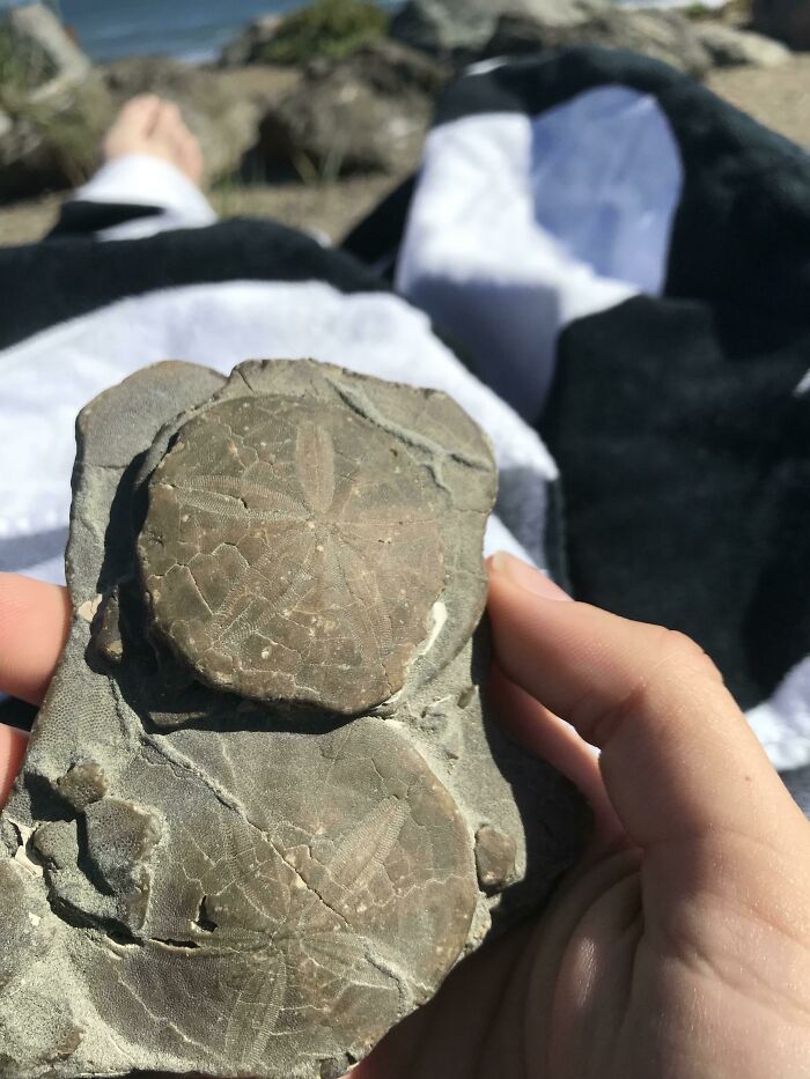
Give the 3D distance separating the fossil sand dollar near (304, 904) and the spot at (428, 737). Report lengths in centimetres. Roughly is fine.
3 cm

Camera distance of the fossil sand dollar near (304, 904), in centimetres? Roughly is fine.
20 cm

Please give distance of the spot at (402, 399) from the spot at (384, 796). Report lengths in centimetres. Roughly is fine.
7 cm

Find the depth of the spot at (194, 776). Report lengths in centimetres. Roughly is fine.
21 cm

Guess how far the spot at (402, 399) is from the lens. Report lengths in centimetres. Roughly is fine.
23 cm

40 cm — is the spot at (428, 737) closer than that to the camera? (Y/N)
Y

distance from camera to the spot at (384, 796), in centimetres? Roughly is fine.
21 cm

